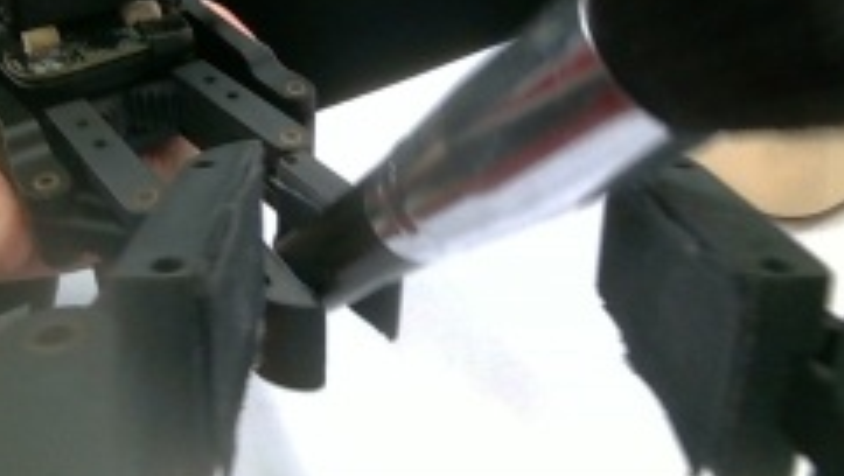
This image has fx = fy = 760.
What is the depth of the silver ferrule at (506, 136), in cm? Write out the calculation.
Real size ≈ 1.8 cm
Edges: (467, 81), (560, 213)
Size in the image = sqrt((560 - 467)^2 + (213 - 81)^2) = 161 px
Distance from the camera = focal length * real size / size in the image = 760 * 1.8 / 161 = 8.5 cm
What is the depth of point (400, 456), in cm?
24.8
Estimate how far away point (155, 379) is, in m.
0.07
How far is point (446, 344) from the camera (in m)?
0.29
